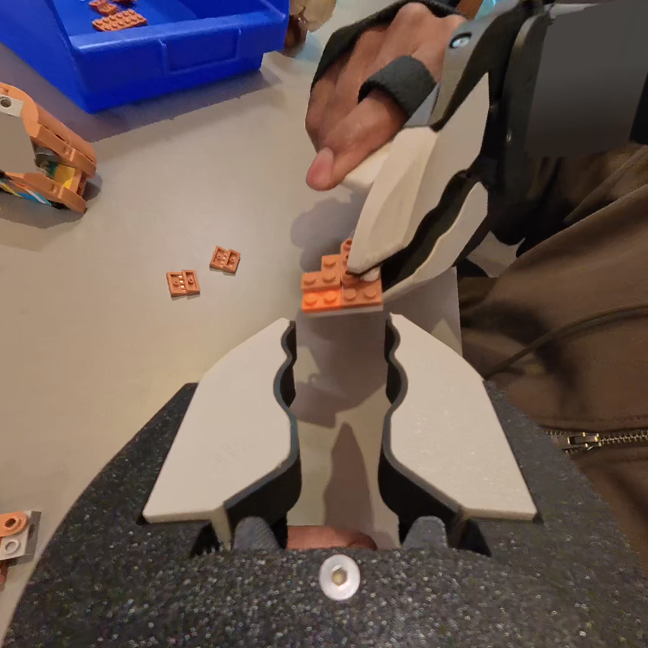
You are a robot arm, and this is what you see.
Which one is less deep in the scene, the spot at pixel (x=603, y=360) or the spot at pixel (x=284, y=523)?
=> spot at pixel (x=284, y=523)
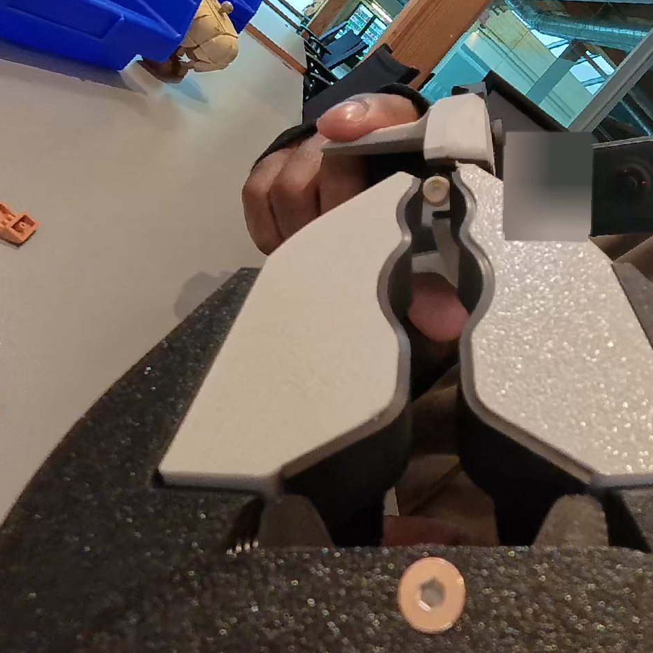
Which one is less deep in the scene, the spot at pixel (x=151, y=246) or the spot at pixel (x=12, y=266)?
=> spot at pixel (x=12, y=266)
